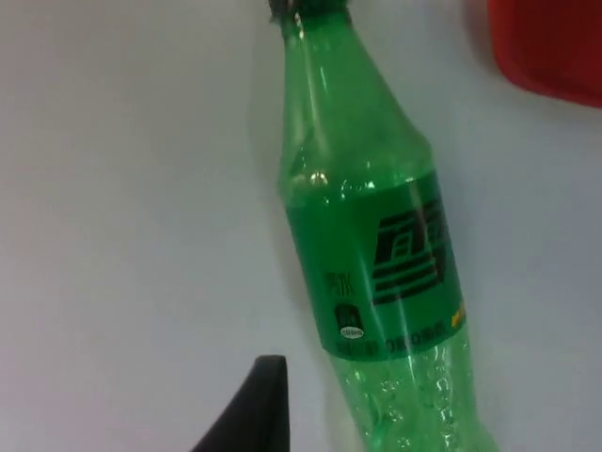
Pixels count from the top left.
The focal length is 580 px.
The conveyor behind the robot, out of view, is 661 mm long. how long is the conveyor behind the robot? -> 661 mm
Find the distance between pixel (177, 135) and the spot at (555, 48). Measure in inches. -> 6.9
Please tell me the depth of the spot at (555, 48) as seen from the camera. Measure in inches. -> 10.4
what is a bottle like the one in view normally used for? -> It's used for holding a drink.
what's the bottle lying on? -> a pale, plain flat surface
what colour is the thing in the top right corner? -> red
